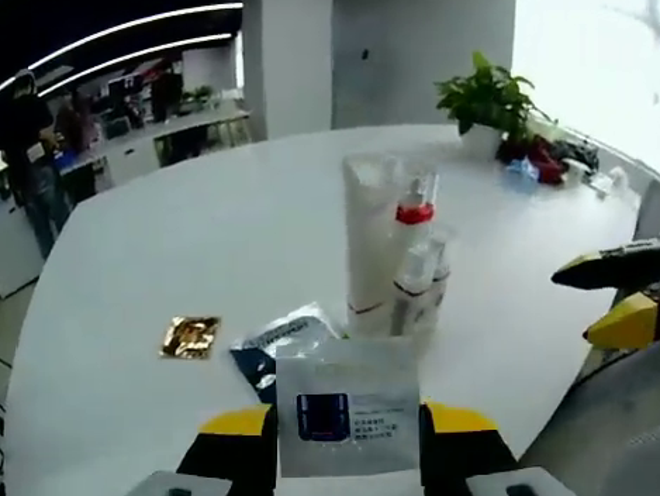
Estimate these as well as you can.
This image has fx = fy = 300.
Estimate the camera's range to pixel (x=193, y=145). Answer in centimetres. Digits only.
271.3

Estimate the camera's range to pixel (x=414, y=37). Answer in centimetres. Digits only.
224.9

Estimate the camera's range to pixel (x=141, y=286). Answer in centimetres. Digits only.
38.8

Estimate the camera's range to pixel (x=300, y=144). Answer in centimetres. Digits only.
103.0

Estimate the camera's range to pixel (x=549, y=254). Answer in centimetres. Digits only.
43.4

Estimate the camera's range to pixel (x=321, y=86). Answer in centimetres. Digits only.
264.0

